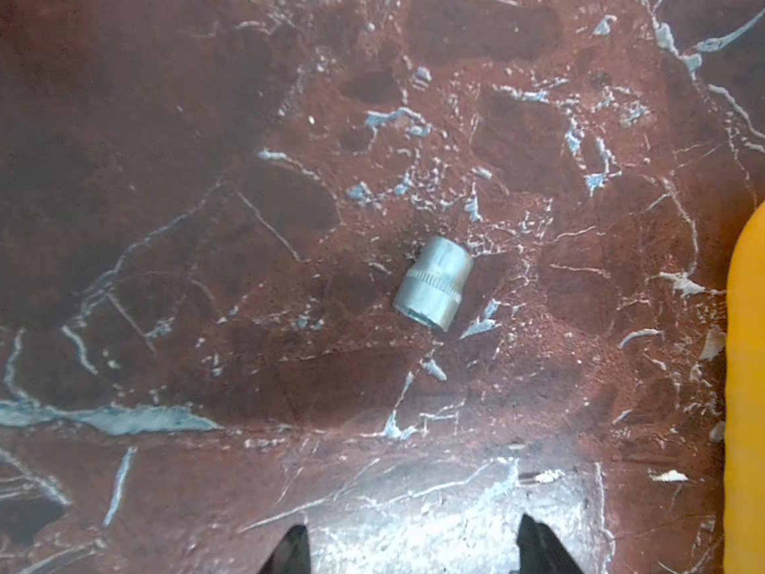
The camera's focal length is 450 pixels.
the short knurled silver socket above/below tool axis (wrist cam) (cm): up 2.9
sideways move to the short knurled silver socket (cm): right 0.4
